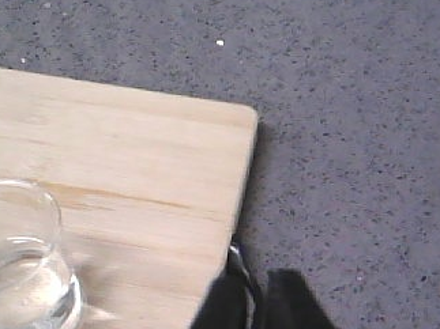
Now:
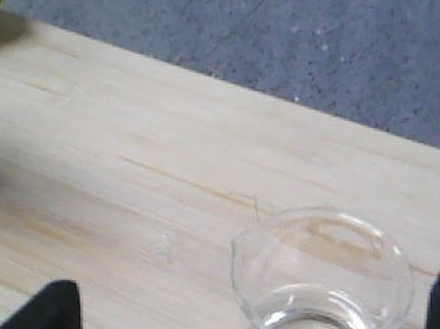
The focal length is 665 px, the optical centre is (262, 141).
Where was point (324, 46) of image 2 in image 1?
[47, 4]
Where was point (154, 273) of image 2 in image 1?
out of view
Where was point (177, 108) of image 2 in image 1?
out of view
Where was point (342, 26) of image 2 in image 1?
out of view
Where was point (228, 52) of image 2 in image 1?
out of view
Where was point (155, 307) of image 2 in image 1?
out of view
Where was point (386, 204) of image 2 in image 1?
[94, 147]
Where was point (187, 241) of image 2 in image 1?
out of view
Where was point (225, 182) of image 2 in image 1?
out of view
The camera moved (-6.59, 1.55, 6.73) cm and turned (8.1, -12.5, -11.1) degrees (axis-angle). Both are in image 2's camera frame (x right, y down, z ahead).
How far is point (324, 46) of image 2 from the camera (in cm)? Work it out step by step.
Match in image 1: (47, 4)
Lens distortion: small
Corrected for the turn = (47, 4) rotated by (-8.1, 12.5, 11.1) degrees = (220, 80)
Disparity in x = 220 - 324 = -104 px
Pixels from centre = 220 - 262 = -42 px
Depth = (focal length * move right - pixels from centre * move ahead) / disparity = (665 * (-6.59) - (-42) * 6.73) / (-104) = (-4382.35 - (-282.66)) / (-104) = -4099.69 / (-104) = 39.4 cm
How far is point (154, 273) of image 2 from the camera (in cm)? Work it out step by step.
Match in image 1: out of view, so can't triangulate
Depth by eye: about 25.0 cm
